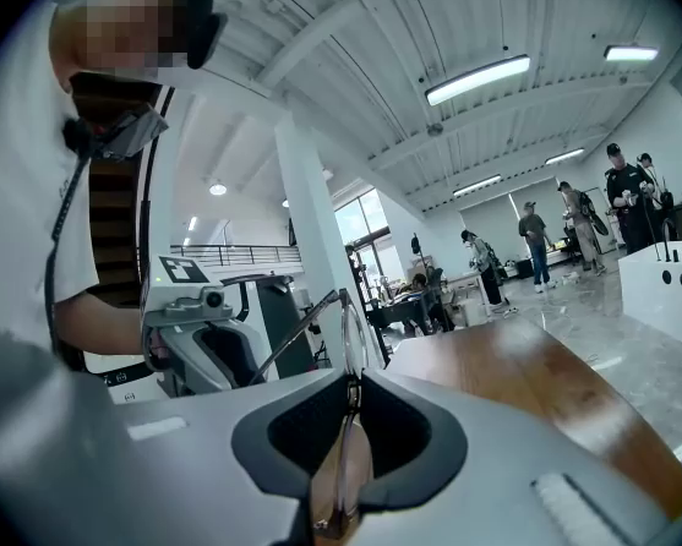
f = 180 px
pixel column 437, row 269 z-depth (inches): 105.7
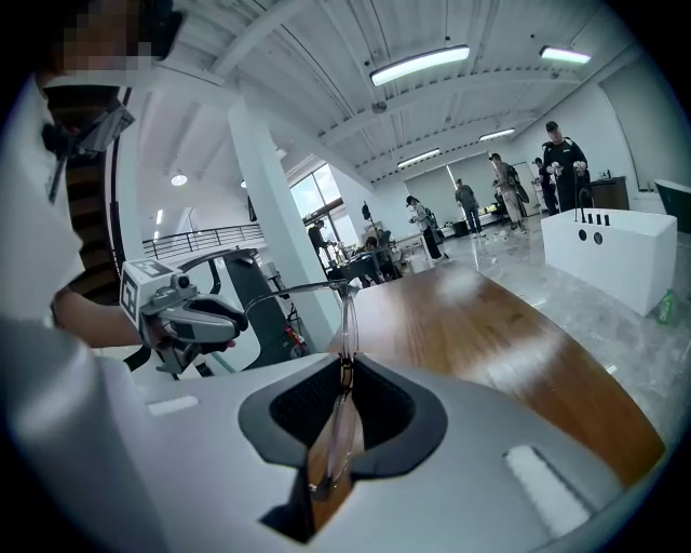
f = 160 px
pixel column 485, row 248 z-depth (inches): 109.4
